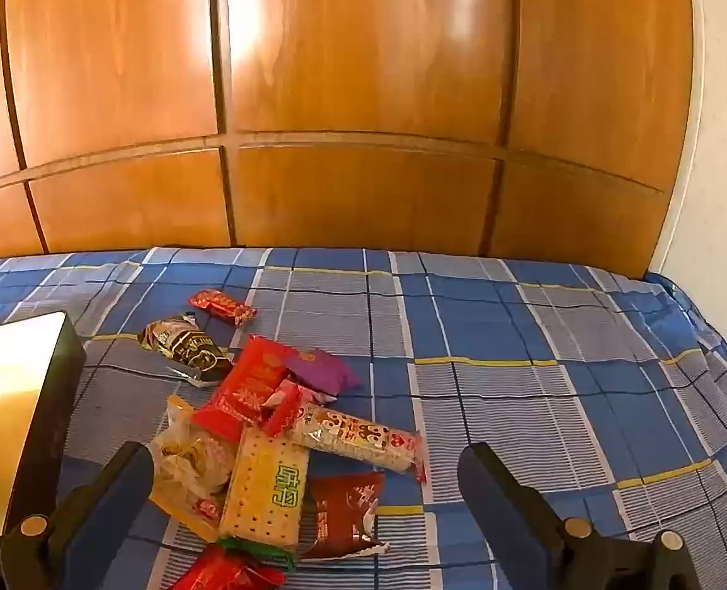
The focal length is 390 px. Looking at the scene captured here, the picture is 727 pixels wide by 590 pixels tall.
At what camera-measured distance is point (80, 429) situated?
0.801 feet

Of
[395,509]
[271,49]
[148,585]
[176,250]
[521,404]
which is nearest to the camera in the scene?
[148,585]

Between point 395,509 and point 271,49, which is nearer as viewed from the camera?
point 395,509

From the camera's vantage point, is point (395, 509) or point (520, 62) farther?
point (520, 62)

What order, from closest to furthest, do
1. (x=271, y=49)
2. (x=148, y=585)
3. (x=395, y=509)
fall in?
(x=148, y=585) → (x=395, y=509) → (x=271, y=49)

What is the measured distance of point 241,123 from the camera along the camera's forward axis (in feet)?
1.538

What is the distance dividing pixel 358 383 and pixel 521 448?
0.508 ft

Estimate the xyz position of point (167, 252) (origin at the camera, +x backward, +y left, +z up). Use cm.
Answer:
(-50.4, 27.8, 6.7)

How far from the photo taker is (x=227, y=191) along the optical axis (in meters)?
0.520

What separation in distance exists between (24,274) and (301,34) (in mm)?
558

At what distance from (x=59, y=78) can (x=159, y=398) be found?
0.513 m

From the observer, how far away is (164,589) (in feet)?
0.517

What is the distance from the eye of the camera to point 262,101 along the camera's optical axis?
0.454 metres

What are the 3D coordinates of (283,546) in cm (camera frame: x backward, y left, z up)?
(-18.7, 4.3, -14.6)

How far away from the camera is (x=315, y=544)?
0.188 metres

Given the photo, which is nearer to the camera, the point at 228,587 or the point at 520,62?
the point at 228,587

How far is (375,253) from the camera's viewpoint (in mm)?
546

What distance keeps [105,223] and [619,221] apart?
86.7 cm

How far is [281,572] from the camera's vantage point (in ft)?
0.591

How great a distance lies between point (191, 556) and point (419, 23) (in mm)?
590

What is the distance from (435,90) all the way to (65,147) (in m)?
0.554

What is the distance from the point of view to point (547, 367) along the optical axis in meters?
0.375

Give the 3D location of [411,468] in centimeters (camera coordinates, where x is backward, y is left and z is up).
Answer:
(-25.7, -3.7, -12.3)
